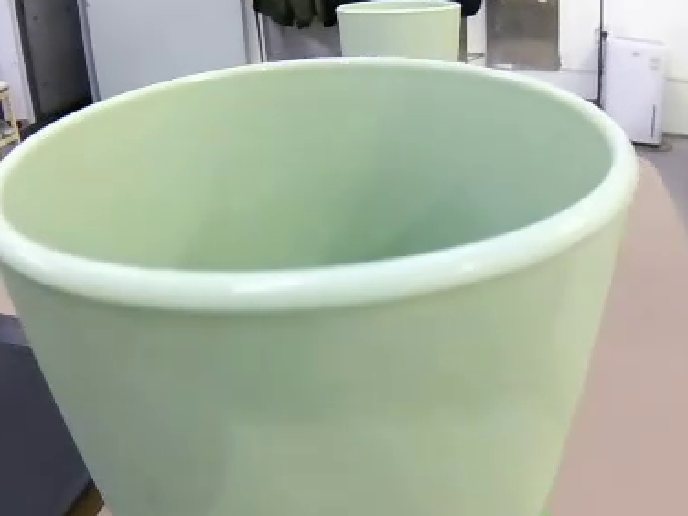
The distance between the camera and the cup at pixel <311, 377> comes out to 6 centimetres.
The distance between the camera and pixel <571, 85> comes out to 365 centimetres.
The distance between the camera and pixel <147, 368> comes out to 6 centimetres.
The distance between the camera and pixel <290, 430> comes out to 6 centimetres.
